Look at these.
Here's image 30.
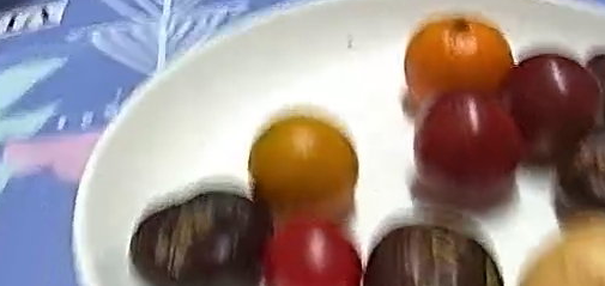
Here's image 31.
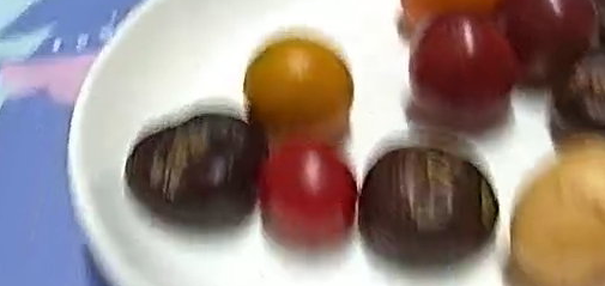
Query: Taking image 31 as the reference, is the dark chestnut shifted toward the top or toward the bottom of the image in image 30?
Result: Toward the bottom.
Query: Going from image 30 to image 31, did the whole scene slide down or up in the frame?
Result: Up.
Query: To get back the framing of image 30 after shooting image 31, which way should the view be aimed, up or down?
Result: Up.
